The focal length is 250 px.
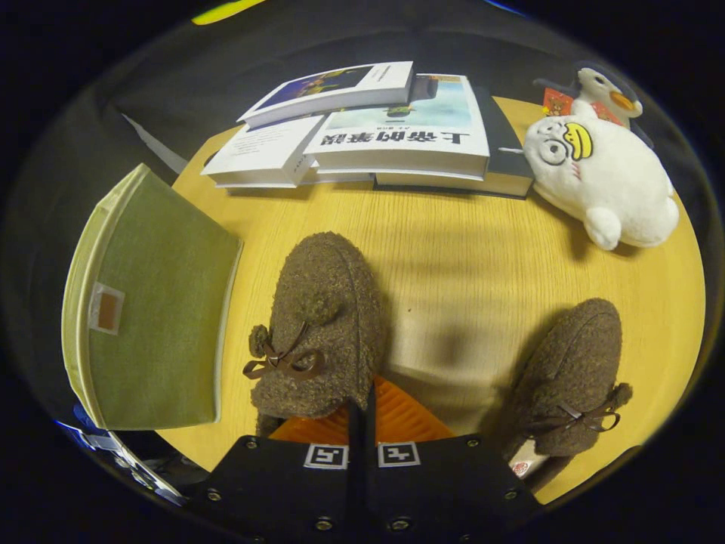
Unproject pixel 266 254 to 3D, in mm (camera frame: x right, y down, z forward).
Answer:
(-113, -25, 277)

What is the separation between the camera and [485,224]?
22.1 centimetres

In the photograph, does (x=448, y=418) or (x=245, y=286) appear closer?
(x=448, y=418)

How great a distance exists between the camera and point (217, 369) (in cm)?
23.2

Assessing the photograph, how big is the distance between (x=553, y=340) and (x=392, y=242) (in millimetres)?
175

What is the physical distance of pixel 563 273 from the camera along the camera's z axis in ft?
0.587

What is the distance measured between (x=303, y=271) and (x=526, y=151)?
24.5cm

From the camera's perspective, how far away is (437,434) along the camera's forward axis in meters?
0.074

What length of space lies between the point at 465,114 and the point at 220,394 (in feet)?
1.468

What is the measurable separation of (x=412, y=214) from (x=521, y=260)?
0.397 ft

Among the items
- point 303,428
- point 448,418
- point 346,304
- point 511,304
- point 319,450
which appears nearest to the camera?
point 319,450

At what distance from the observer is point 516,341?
17.0cm

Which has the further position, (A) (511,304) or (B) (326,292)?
(A) (511,304)

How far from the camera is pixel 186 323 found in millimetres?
198

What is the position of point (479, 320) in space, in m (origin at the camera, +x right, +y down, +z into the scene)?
(0.097, 0.046, 0.187)

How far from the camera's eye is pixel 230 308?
262 millimetres

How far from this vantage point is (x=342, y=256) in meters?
0.143
